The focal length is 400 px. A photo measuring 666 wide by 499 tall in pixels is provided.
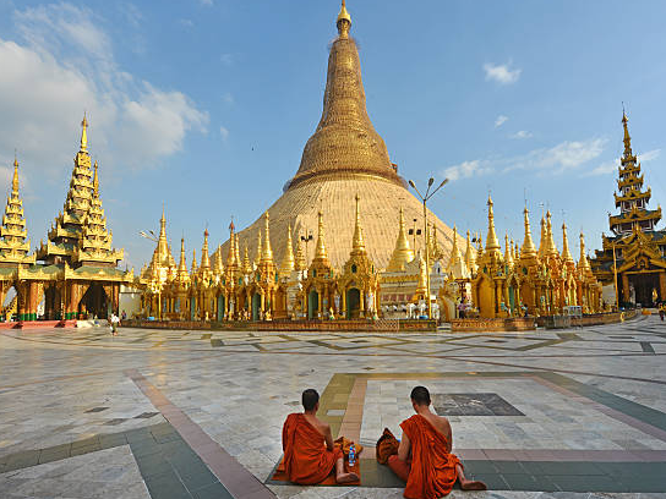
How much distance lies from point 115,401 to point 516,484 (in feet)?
22.2

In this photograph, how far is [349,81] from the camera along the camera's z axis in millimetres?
68950

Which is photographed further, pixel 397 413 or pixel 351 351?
pixel 351 351

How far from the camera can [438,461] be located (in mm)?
3709

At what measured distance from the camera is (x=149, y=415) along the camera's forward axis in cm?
643

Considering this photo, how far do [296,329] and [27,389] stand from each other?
57.6ft

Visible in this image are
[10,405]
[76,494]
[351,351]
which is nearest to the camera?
[76,494]

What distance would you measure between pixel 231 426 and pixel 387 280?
2611 cm

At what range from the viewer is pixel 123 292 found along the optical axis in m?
48.4

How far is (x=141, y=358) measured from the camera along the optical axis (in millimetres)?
13370

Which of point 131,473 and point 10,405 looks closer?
point 131,473

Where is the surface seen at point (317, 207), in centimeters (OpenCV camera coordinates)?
(-224, -634, 5891)

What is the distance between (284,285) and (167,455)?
28.7 meters

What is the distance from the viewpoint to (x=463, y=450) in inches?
184

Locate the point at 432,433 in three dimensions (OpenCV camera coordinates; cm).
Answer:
(93, 171, 368)

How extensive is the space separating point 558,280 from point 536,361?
22.6m

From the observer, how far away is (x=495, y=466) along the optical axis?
420 cm

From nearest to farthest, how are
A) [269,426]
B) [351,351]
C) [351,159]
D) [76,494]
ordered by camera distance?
[76,494]
[269,426]
[351,351]
[351,159]

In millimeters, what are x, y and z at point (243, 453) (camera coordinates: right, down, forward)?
(-1063, 2415, 4741)

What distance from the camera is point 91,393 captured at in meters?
8.06

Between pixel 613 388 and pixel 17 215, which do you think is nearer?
pixel 613 388

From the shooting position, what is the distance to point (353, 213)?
189 feet

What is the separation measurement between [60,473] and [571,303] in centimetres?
3513
